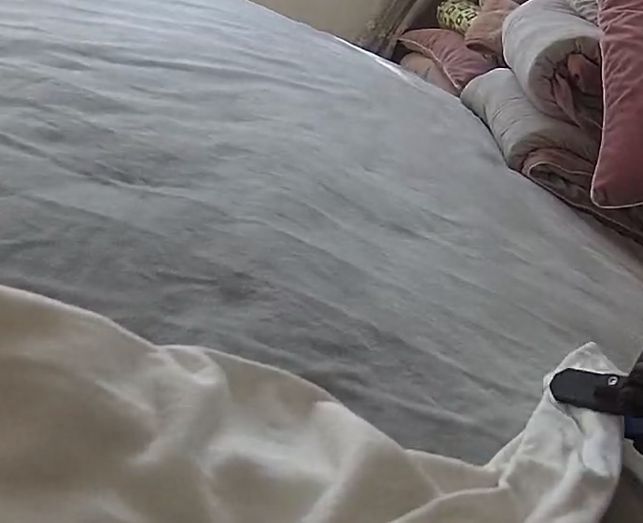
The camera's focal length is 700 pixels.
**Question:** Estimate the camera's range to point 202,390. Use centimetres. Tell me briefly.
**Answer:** Approximately 19.1 centimetres.

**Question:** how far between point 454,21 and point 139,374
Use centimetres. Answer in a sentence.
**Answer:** It comes to 224.5 centimetres.

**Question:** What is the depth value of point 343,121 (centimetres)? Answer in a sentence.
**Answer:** It's about 71.5 centimetres away.

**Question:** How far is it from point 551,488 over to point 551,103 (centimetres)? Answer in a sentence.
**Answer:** The distance is about 96.7 centimetres.

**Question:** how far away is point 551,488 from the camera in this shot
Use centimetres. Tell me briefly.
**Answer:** 21.8 centimetres from the camera.

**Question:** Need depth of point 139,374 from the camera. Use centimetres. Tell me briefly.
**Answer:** 18.1 centimetres.

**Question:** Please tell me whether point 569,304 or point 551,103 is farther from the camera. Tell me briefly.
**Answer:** Point 551,103.

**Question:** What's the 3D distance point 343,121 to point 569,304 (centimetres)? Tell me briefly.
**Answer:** About 31.1 centimetres apart.

